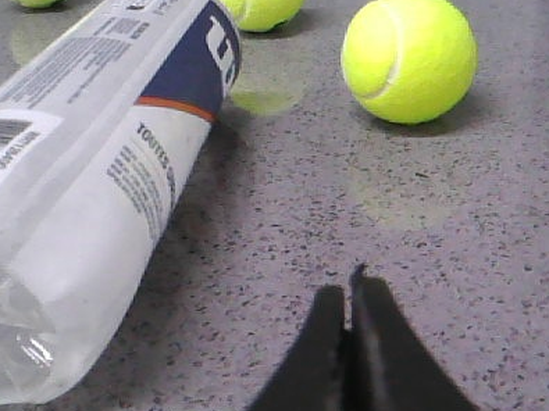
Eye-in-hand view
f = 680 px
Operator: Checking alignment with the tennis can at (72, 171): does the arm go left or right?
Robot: left
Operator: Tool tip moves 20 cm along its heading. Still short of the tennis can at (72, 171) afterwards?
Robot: no
